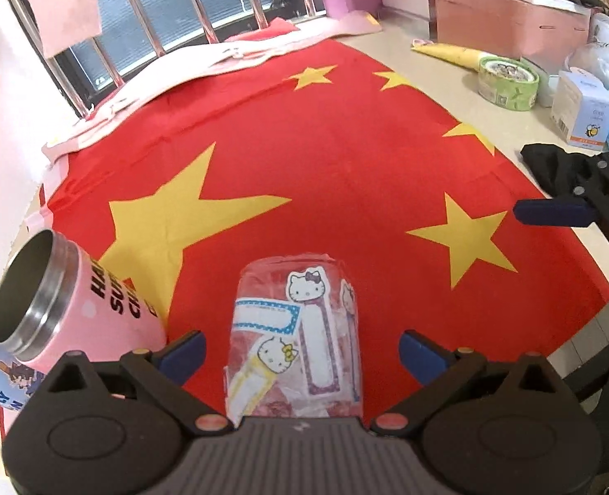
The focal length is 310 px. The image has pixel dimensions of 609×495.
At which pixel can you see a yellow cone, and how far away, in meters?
(449, 55), 0.356 meters

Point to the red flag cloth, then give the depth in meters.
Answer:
(346,168), 0.265 meters

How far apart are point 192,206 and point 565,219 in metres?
0.306

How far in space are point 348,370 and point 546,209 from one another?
0.143m

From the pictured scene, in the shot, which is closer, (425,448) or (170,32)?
(425,448)

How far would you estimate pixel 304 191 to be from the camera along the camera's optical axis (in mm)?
260

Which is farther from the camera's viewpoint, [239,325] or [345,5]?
[345,5]

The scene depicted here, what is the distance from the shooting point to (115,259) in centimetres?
27.5

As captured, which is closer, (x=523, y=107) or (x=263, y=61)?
(x=523, y=107)

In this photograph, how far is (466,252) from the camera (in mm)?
193

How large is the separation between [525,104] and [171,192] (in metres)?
0.421

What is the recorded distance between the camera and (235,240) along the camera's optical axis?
0.247m

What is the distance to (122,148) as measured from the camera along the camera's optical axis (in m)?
0.414

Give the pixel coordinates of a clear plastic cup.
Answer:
[295,337]

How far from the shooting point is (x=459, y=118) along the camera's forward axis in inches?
11.05

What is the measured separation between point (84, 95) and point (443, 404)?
984mm

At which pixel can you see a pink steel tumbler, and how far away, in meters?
[74, 304], 0.122 meters

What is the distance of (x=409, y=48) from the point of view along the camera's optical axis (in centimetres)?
41.5

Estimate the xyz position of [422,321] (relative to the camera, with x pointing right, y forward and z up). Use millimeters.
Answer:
(72, 174, -44)

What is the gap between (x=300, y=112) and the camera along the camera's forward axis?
1.128 feet

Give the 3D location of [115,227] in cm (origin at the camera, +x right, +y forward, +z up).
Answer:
(-21.8, 30.8, 2.4)
